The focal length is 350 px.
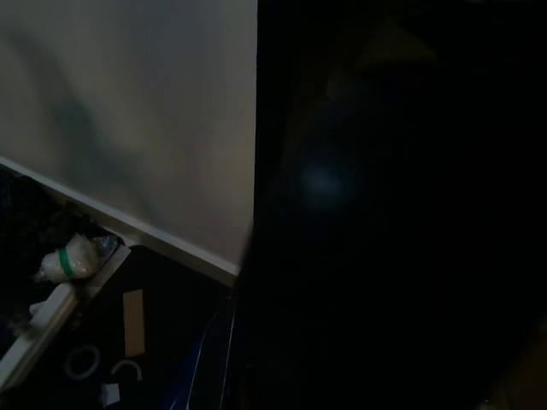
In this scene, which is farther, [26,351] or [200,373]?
[26,351]

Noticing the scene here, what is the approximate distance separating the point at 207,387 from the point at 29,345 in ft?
2.311

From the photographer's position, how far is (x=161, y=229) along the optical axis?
2.391ft

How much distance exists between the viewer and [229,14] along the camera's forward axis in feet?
1.026

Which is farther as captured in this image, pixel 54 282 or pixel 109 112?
pixel 54 282

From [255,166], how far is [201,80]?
11.7 cm

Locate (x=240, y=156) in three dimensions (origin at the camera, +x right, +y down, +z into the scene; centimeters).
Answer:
(-4.2, -5.5, 43.9)

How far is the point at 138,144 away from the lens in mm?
527

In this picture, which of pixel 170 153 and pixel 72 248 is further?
pixel 72 248

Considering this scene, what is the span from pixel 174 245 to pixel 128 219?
0.120m

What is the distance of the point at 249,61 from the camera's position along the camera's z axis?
0.335 m

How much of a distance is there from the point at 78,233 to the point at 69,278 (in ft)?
0.322

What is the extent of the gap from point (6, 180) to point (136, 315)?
16.98 inches

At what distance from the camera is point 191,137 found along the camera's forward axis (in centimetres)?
46.1

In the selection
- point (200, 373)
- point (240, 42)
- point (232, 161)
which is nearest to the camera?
point (200, 373)

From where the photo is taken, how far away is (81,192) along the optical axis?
0.775 m

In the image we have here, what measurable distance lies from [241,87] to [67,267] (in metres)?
0.587

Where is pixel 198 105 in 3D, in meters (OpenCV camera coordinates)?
(-0.089, -0.113, 0.412)

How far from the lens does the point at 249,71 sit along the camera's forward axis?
1.126 ft

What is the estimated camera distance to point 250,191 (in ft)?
1.576

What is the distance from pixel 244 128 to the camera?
401 mm

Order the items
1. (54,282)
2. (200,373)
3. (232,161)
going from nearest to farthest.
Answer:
(200,373)
(232,161)
(54,282)

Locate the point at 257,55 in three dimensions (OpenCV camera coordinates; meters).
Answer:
(-0.015, -0.133, 0.319)
